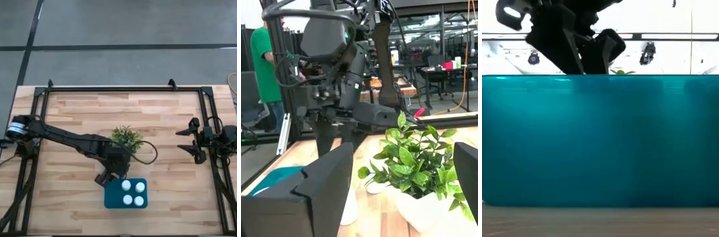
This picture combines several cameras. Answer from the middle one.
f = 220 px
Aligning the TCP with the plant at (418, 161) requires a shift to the right.
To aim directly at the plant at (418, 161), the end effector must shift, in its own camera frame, down.
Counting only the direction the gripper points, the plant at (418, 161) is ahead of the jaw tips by 0.17 metres.
